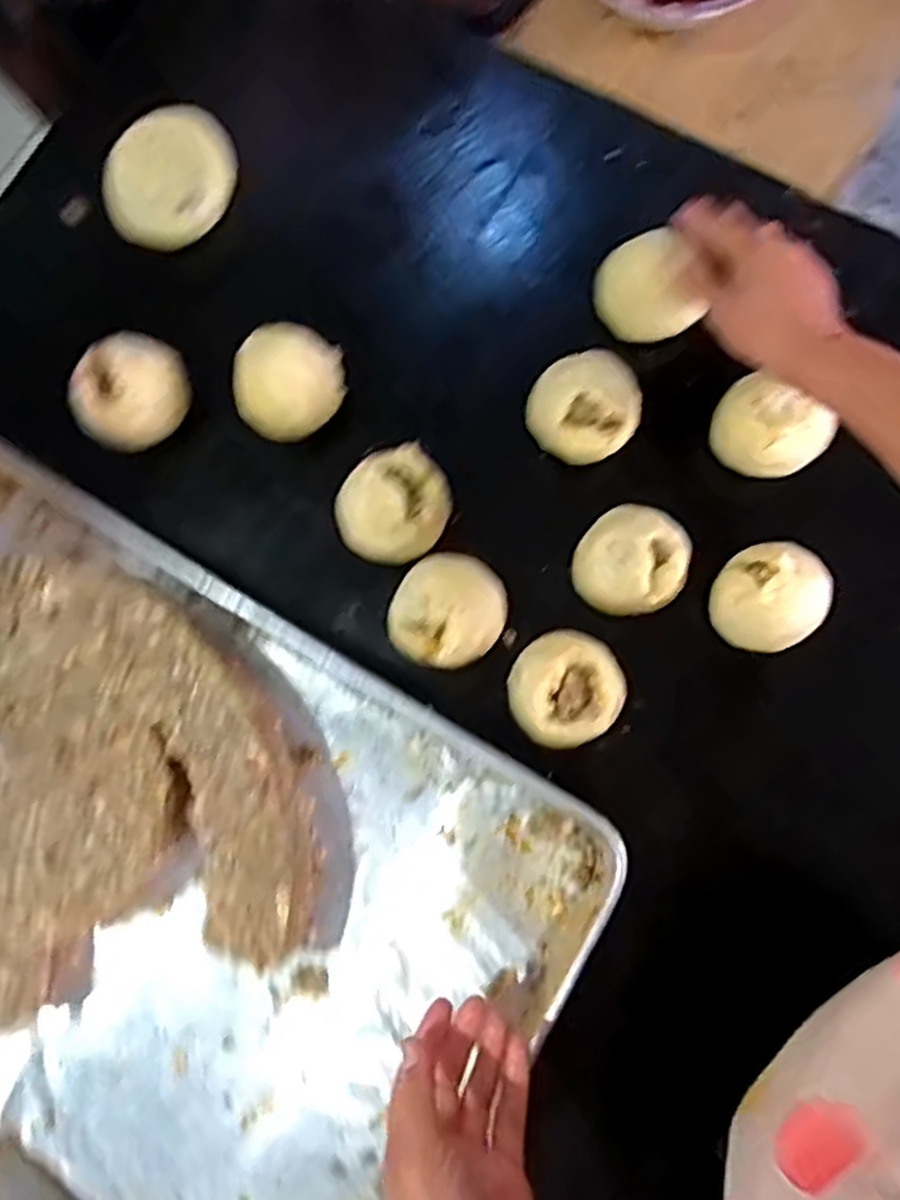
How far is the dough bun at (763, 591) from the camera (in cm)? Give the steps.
Edge pixels: (708, 598), (833, 598)
True span: about 8.7 cm
Span in pixels = 833 - 708 = 125 px
Focal length: about 760 px
Depth = focal length * true span / span in pixels = 760 * 8.7 / 125 = 52.9 cm
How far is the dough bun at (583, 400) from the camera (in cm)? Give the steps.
Edge pixels: (524, 408), (642, 408)
True span: about 8.5 cm
Span in pixels = 642 - 524 = 118 px
Depth = focal length * true span / span in pixels = 760 * 8.5 / 118 = 54.7 cm
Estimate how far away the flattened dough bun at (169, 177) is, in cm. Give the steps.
Edge pixels: (172, 104), (171, 251)
True span: about 11.8 cm
Span in pixels = sqrt((172 - 171)^2 + (251 - 104)^2) = 147 px
Depth = focal length * true span / span in pixels = 760 * 11.8 / 147 = 61.0 cm
